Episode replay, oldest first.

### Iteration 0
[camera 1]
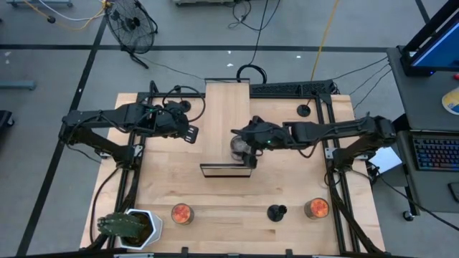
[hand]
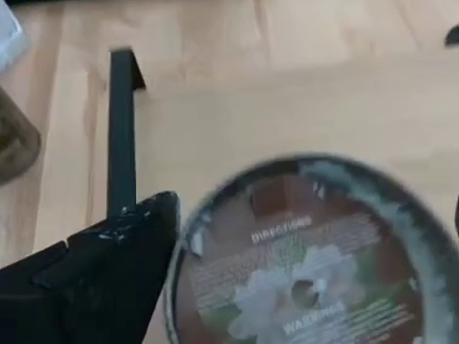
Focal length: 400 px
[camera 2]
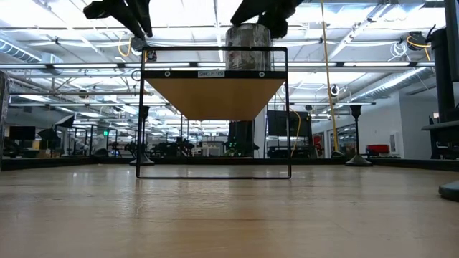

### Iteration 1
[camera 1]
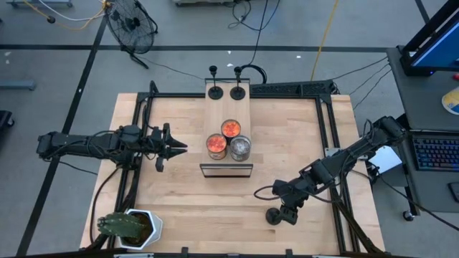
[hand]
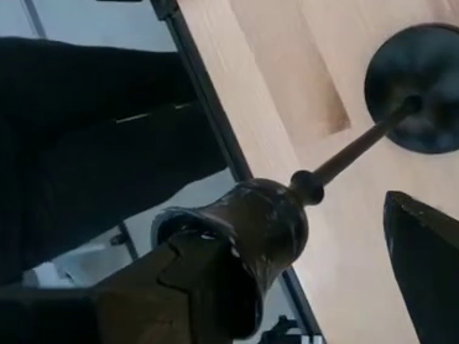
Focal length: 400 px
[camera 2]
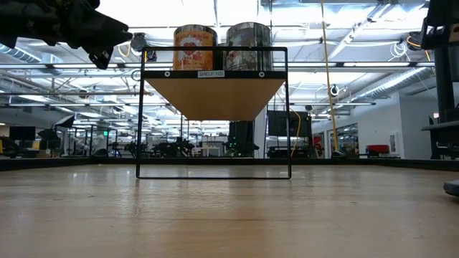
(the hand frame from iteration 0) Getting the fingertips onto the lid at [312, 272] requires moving 0 millimetres to the left, 21 millimetres down and 1 millimetre back.
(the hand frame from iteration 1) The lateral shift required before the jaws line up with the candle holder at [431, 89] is 67 millimetres to the right.
